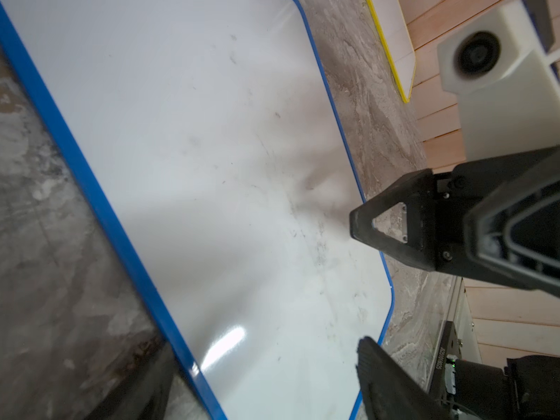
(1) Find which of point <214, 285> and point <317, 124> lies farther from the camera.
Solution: point <317, 124>
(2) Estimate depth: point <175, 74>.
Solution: around 11.3 cm
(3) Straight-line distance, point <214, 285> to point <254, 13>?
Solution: around 17.0 cm
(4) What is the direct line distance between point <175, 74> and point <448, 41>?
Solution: around 14.6 cm
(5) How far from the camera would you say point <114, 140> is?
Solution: around 9.0 cm
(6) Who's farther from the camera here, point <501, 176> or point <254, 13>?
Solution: point <254, 13>
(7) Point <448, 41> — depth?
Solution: around 13.5 cm
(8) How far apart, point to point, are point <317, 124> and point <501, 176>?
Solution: around 12.4 cm
